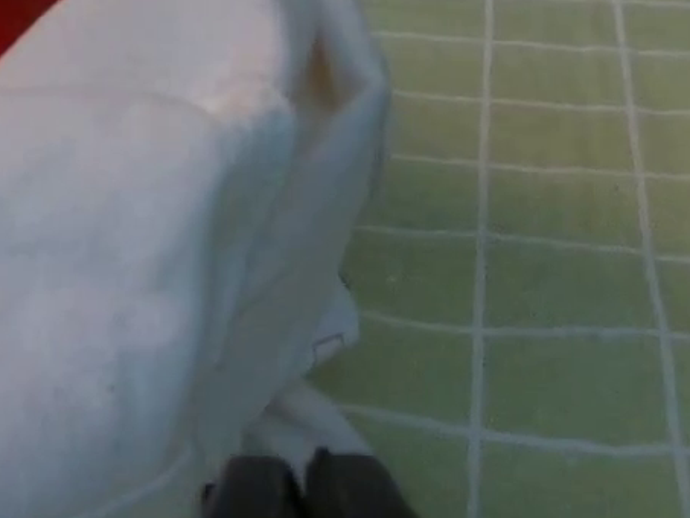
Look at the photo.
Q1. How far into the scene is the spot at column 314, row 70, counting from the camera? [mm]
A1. 256mm

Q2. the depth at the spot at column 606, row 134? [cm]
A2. 46.0cm

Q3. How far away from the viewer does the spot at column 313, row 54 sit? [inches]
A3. 10.2in

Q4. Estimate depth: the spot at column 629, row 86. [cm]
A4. 48.4cm

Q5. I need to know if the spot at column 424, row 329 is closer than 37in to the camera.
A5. yes

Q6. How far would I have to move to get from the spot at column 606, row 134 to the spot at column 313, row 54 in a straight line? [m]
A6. 0.221m

